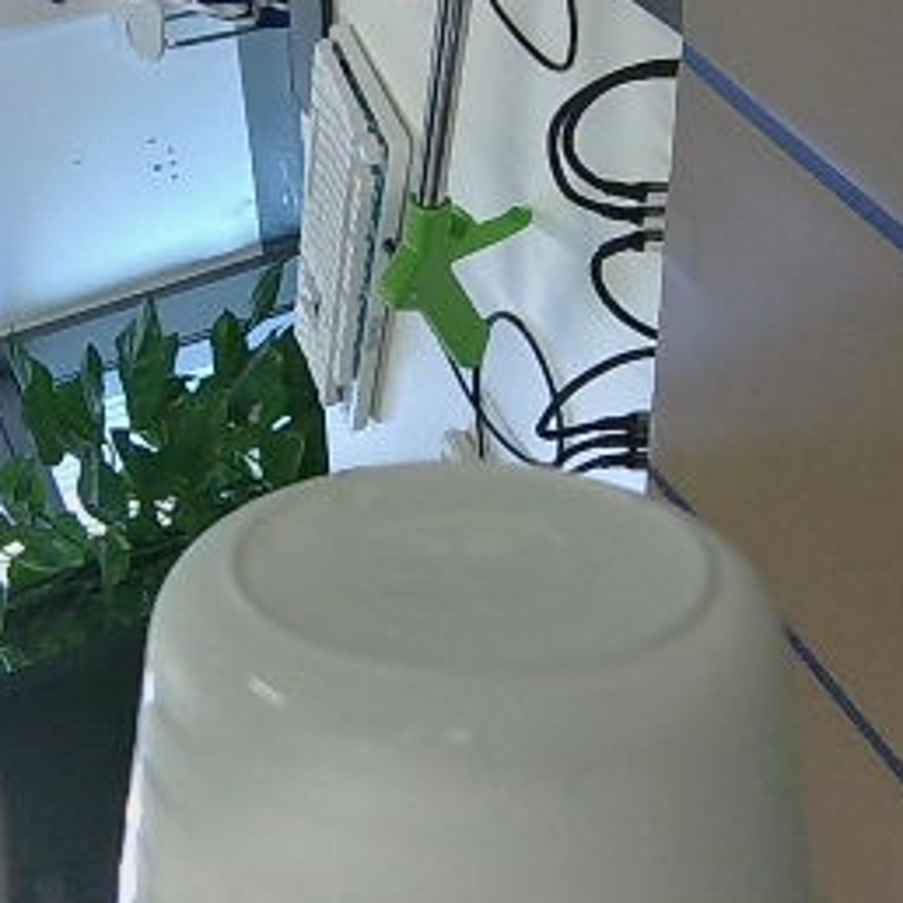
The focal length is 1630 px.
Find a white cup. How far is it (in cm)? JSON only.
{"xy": [467, 796], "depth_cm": 12.3}
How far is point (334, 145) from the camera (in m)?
1.29
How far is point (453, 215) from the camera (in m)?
0.99
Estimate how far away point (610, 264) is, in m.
0.88
